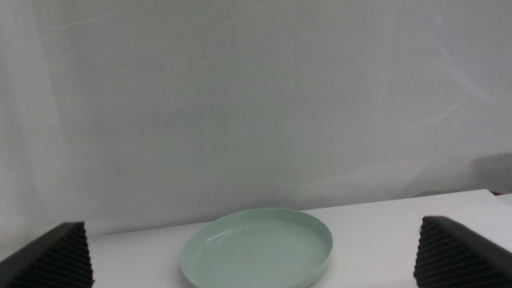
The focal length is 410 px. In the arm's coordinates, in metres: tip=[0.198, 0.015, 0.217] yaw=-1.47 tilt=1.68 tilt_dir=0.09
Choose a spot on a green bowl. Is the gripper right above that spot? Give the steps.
Green bowl: pixel (258, 252)
Spot straight below the gripper: below the picture
Error right in the picture ≈ -0.011 m
Error up in the picture ≈ 0.359 m
Picture right, in the arm's axes = (cos(yaw), sin(yaw)) = (cos(-1.47), sin(-1.47)) = (0.101, -0.995)
Picture up, in the arm's axes = (-sin(yaw), cos(yaw)) = (0.995, 0.101)
Move = error right × picture right + error up × picture up = -0.011 × (0.101, -0.995) + 0.359 × (0.995, 0.101) = (0.356, 0.047) m
Goal = tip + move = (0.198, 0.015) + (0.356, 0.047) = (0.554, 0.062) m
Length of the move = √(0.356² + 0.047²) = 0.359 m
Lined up (within 0.02 m)? 0.359 ≥ 0.02, so no
